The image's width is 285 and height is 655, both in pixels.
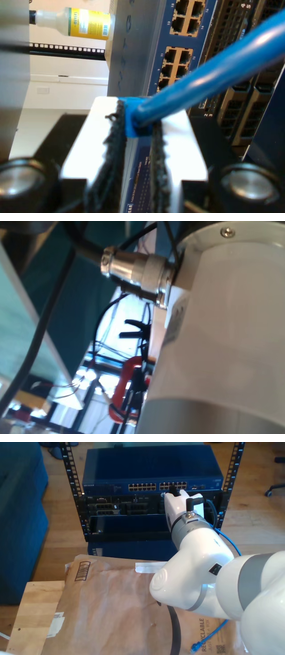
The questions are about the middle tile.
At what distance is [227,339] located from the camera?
0.562 feet

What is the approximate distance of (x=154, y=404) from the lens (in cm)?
17.8

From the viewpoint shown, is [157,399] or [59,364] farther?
[59,364]

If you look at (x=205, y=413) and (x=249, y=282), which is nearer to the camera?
(x=205, y=413)

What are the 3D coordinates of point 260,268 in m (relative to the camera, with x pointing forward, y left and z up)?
(0.183, -0.070, 0.035)

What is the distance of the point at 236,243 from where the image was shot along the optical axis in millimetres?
194

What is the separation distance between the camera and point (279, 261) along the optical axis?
178 mm

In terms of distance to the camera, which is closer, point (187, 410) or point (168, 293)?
point (187, 410)

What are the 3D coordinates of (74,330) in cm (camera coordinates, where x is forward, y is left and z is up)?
(87.5, 19.1, -0.9)

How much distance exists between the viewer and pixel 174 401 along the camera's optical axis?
0.165 meters

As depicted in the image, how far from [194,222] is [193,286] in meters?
0.041

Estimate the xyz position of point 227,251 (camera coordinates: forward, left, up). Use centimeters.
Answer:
(18.9, -5.2, 4.7)

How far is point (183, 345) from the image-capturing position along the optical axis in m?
0.185

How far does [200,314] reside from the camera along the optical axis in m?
0.191

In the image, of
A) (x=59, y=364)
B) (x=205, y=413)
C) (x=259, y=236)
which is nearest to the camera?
(x=205, y=413)

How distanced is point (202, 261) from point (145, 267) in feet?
0.123

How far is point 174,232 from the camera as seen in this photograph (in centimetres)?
21.6

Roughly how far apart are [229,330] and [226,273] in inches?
1.60

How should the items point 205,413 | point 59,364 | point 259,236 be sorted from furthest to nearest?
point 59,364 → point 259,236 → point 205,413

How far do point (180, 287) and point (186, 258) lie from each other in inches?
0.78

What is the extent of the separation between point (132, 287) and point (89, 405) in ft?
6.453

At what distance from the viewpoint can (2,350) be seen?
2.653ft
